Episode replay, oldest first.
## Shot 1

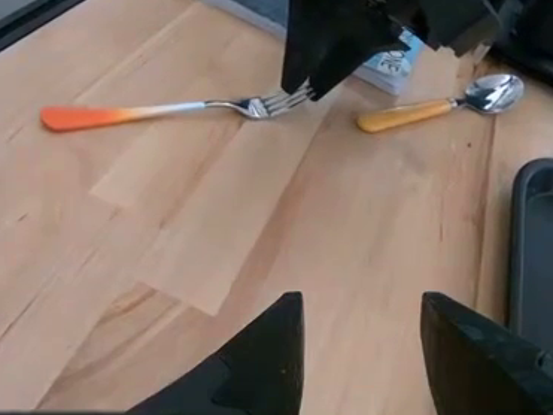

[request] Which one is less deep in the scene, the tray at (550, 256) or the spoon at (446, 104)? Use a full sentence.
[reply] In this photo, of the tray at (550, 256) and the spoon at (446, 104), the one closer to the camera is the tray.
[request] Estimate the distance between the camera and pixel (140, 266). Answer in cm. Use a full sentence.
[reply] In camera coordinates, pixel (140, 266) has a depth of 24.9 centimeters.
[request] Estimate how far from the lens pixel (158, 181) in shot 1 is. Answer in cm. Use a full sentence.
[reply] The range from the camera to pixel (158, 181) in shot 1 is 28.5 centimeters.
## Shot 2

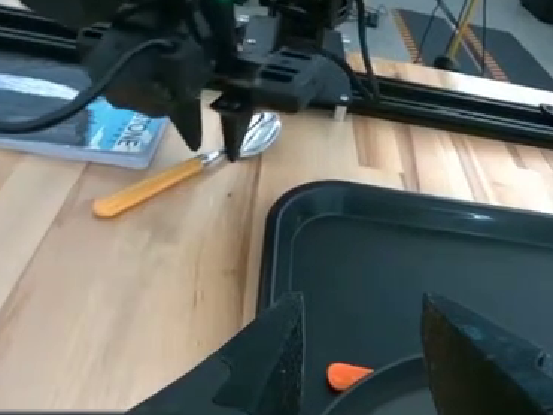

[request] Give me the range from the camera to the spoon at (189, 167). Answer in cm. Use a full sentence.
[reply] The spoon at (189, 167) sits 40.8 centimeters from the camera.
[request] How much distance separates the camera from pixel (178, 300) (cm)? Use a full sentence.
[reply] The z-distance from the camera to pixel (178, 300) is 31.2 centimeters.
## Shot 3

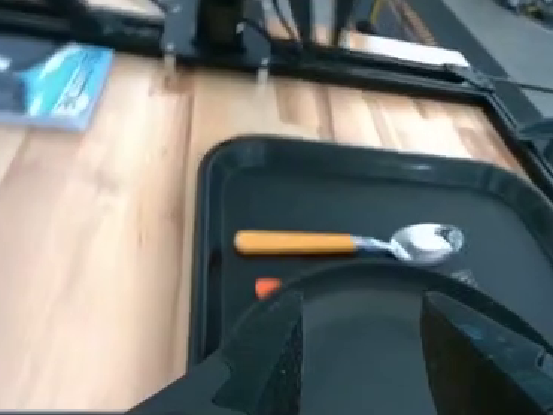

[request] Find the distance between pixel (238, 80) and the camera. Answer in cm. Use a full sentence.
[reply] The scene depth at pixel (238, 80) is 57.8 centimeters.
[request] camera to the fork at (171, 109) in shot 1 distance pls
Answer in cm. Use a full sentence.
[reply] Along the camera's viewing axis, the fork at (171, 109) in shot 1 is 32.0 centimeters out.
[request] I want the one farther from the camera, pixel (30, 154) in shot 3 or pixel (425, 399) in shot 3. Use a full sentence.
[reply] Seen from the camera, of pixel (30, 154) in shot 3 and pixel (425, 399) in shot 3 the further one is pixel (30, 154) in shot 3.
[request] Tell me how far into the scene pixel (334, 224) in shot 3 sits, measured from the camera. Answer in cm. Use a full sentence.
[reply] From the look of it, pixel (334, 224) in shot 3 is 42.7 centimeters from the camera.
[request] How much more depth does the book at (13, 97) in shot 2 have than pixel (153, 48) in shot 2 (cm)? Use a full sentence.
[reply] Taking pixel (153, 48) in shot 2 as the reference, the book at (13, 97) in shot 2 is farther away by 17.3 centimeters.
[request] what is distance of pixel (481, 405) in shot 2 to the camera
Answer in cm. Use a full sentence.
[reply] In camera coordinates, pixel (481, 405) in shot 2 has a depth of 7.0 centimeters.
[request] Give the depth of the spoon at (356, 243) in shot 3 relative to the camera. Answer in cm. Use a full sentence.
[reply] The distance between the lens and the spoon at (356, 243) in shot 3 is 40.3 centimeters.
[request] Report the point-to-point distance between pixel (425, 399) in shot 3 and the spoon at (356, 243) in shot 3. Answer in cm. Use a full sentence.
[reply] The straight-line distance between pixel (425, 399) in shot 3 and the spoon at (356, 243) in shot 3 is 13.7 centimeters.
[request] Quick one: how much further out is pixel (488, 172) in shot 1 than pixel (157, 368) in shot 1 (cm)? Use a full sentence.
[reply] Measured from the camera, pixel (488, 172) in shot 1 sits behind pixel (157, 368) in shot 1 by 15.4 centimeters.
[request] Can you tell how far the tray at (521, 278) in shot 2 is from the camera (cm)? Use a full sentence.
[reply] The tray at (521, 278) in shot 2 is at a depth of 37.4 centimeters.
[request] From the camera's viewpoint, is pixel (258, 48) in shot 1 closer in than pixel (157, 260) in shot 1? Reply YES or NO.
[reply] NO
